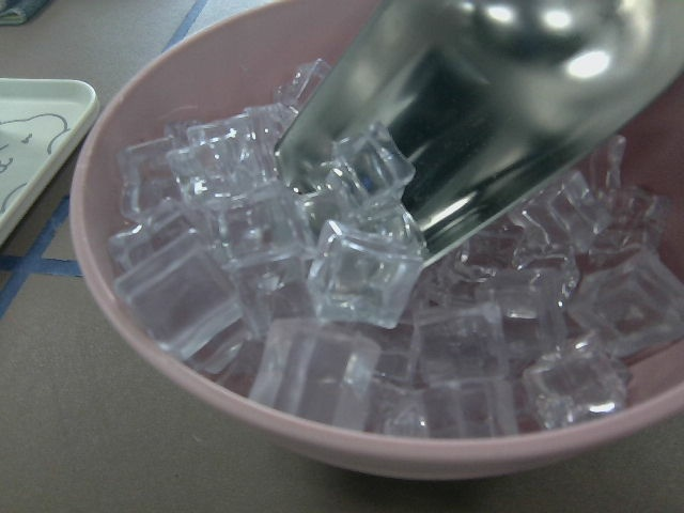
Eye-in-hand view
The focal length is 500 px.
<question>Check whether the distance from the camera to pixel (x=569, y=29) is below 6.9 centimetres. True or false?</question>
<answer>false</answer>
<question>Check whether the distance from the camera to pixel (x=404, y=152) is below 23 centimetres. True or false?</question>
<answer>true</answer>
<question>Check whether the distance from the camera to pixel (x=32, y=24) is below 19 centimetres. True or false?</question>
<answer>false</answer>
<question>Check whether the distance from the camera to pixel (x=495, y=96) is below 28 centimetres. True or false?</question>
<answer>true</answer>
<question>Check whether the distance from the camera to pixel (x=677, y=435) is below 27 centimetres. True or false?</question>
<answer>true</answer>
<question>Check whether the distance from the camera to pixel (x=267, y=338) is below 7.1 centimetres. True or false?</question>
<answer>false</answer>
